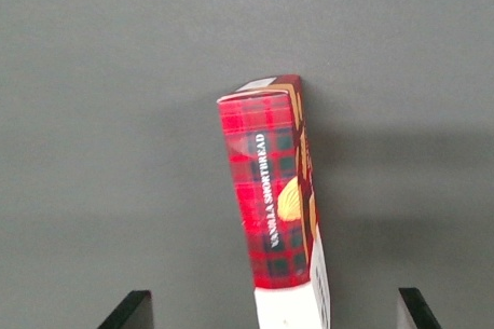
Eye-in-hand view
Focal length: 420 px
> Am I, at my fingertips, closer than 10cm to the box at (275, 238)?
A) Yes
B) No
A) Yes
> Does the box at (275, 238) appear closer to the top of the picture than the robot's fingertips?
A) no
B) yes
B) yes
